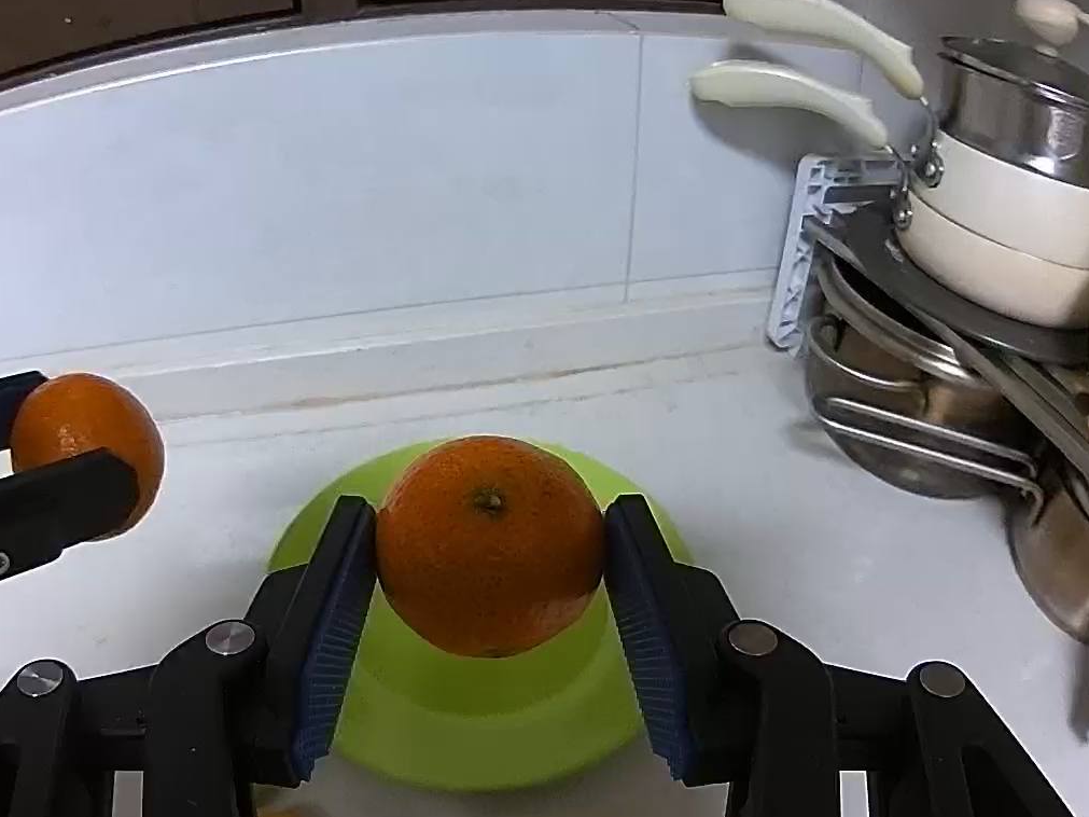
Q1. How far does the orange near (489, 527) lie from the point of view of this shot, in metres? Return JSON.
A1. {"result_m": 0.104}

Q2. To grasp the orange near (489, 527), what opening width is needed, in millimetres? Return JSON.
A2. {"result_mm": 39}

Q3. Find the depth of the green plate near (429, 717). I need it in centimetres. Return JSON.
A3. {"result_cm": 26.4}

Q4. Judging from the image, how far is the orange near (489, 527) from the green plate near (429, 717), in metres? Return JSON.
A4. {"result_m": 0.216}

